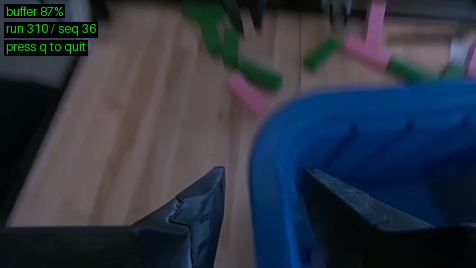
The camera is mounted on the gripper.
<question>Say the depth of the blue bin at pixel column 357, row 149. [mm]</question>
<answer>162</answer>
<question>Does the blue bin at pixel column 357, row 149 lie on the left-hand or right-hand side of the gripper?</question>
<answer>right</answer>
